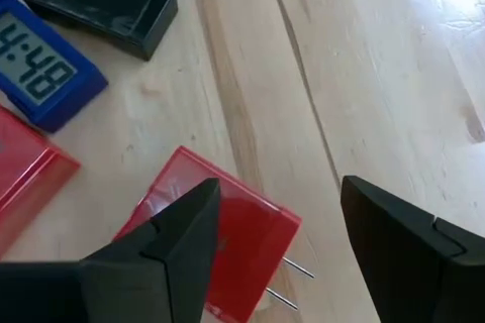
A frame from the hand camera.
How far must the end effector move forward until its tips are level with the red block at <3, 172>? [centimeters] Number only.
0.9
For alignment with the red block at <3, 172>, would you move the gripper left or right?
left
